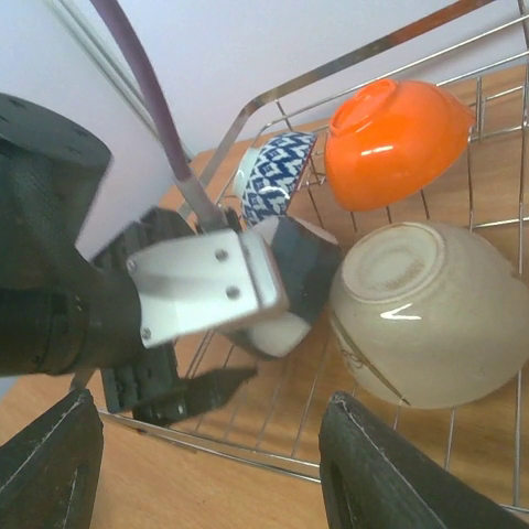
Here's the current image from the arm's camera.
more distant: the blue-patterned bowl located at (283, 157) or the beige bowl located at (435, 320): blue-patterned bowl
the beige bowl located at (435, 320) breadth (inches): 3.7
